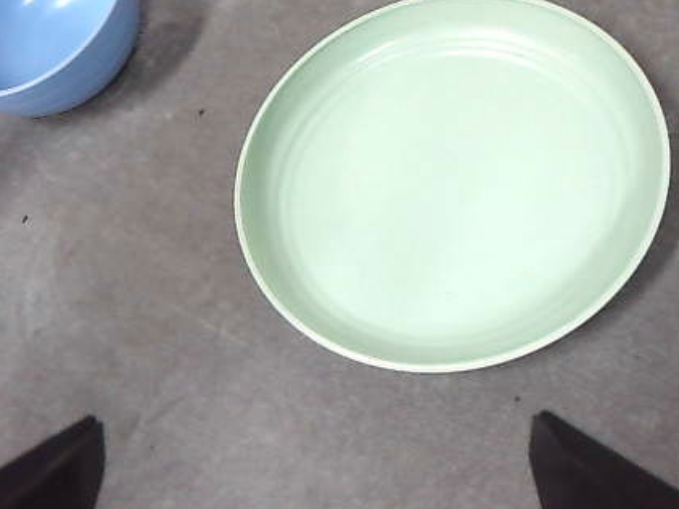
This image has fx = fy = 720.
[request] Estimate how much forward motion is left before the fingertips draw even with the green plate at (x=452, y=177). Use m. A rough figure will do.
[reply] around 0.24 meters
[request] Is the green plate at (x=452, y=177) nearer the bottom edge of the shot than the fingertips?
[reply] no
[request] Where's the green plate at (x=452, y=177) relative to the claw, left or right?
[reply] right
